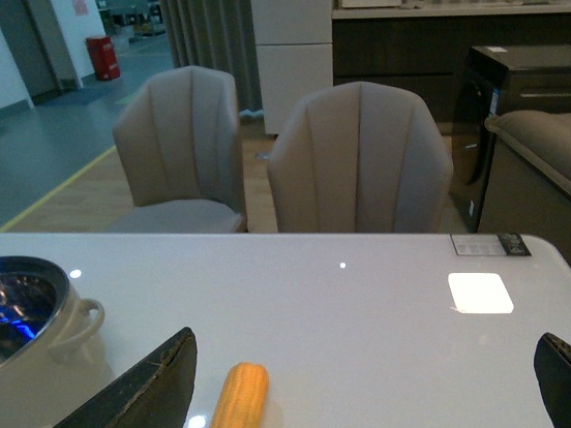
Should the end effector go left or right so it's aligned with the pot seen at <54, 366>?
Measured against the claw, the pot seen at <54, 366> lies left.
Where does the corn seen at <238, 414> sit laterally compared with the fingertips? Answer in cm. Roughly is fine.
Lining my fingers up with the corn seen at <238, 414> takes a sideways move of 10 cm left.
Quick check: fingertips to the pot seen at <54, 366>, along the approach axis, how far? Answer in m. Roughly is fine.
The fingertips would come level with the pot seen at <54, 366> after a forward move of 0.22 m.
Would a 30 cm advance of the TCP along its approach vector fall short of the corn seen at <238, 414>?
Nope.
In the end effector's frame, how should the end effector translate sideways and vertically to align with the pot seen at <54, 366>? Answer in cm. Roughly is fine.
The alignment correction needed for the pot seen at <54, 366> in the end effector's frame is 28 cm left and 23 cm down.
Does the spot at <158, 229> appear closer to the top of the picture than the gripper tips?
Yep.
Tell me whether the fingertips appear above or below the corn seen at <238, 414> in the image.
In the image, the fingertips are above the corn seen at <238, 414>.
